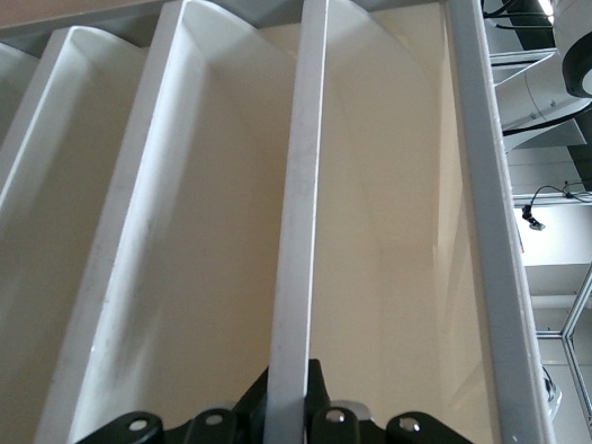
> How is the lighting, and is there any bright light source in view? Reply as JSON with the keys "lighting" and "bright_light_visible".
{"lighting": "soft indoor light, with warm shading inside the compartments", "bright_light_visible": true}
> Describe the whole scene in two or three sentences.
Several pale, empty compartments with smooth walls and grey-white edges fill most of the view. Black gripper parts with metal screws reach in from the bottom. Along the right side there is a white machine with black cables, along with some metal framing in the background.
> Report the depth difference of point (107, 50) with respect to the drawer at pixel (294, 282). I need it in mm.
96 mm
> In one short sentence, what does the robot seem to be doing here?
It seems to be holding its gripper close to some empty bin-like compartments, though the exact task isn't clear.
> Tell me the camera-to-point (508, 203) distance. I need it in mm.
135 mm
